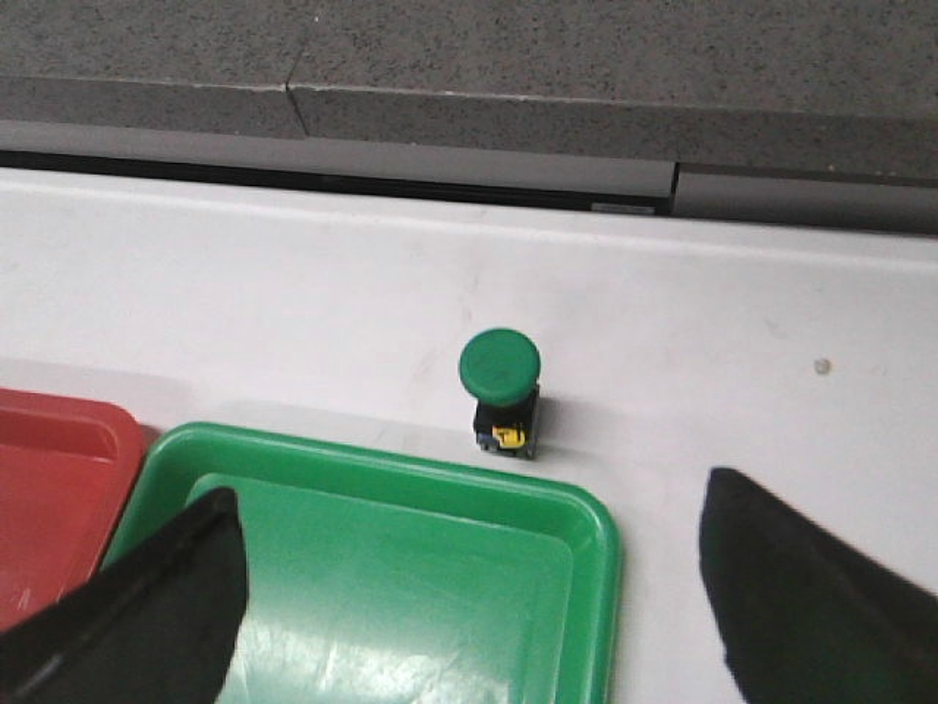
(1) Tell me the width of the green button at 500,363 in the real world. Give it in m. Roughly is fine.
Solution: 0.04
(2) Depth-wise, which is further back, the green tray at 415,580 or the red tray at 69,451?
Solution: red tray
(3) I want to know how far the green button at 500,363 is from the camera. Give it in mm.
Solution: 331
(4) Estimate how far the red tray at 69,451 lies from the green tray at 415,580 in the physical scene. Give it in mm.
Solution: 217
